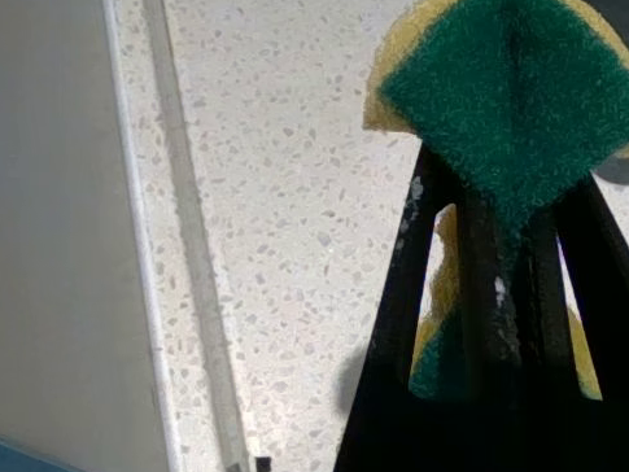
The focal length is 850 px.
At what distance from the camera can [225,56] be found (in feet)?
1.24

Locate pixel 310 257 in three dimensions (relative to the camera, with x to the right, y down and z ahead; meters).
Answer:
(-0.001, 0.008, 0.336)

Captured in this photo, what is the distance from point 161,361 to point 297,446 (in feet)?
0.19

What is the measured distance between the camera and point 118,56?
1.071 ft

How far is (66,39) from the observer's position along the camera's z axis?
0.919ft

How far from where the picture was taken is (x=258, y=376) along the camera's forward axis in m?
0.32

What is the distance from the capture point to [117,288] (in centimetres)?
26.5

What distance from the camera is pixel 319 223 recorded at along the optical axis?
0.34 meters

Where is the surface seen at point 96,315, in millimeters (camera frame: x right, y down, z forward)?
(-58, 21, 240)

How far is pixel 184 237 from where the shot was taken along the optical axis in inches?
11.93

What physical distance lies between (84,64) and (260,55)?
0.343ft

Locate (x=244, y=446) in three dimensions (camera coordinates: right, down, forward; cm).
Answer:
(-2.3, 7.2, 30.0)

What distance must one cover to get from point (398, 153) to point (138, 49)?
0.365 ft

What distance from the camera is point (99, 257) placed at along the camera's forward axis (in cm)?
25.7

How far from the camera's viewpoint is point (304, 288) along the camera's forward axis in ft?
1.08
